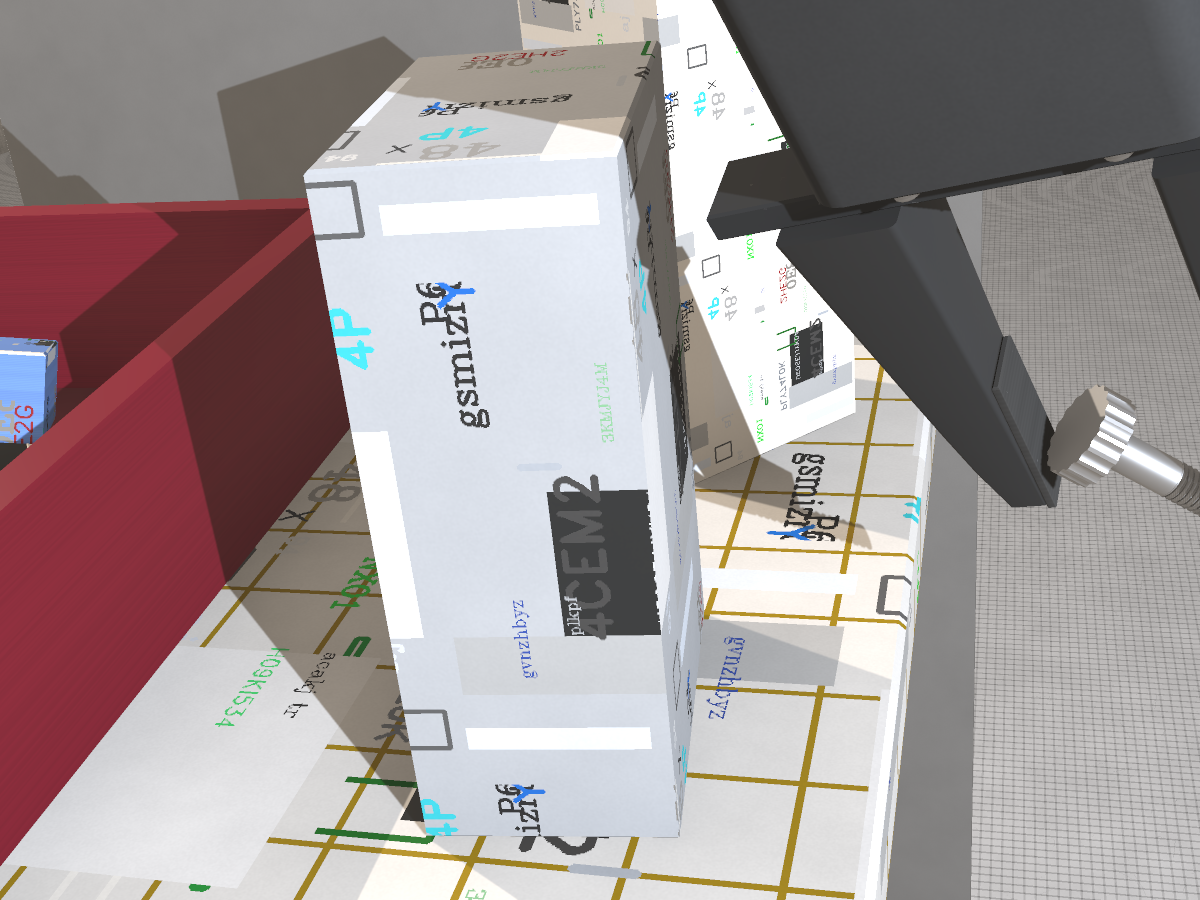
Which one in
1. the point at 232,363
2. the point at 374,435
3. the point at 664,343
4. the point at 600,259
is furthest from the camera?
the point at 232,363

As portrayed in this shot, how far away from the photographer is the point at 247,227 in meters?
0.562

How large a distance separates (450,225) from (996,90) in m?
0.105

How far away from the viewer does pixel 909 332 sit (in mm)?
275

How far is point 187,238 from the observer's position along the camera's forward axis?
1.869 ft

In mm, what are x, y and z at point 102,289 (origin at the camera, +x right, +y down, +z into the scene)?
(-191, -62, 588)

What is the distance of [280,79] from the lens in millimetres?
959

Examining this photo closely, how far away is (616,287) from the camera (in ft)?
0.937

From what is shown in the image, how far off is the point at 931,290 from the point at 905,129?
38 millimetres

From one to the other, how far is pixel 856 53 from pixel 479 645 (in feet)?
0.509

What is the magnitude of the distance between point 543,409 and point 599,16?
19.3 centimetres

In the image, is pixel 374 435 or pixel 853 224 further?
pixel 374 435

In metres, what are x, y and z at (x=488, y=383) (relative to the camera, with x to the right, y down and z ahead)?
(-0.022, -0.013, 0.298)

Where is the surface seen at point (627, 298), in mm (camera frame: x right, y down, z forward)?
(5, -28, 286)

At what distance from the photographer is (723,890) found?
1.079 feet

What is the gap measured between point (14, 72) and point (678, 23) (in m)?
0.710

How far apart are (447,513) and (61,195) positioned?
0.818 meters

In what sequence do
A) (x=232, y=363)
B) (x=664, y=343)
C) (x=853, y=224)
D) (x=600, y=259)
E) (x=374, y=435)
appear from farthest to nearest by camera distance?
(x=232, y=363) → (x=664, y=343) → (x=374, y=435) → (x=600, y=259) → (x=853, y=224)

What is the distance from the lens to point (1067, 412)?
0.304 meters

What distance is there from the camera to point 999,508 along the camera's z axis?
6.583 feet

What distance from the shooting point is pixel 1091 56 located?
8.50 inches

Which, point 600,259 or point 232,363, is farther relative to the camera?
point 232,363
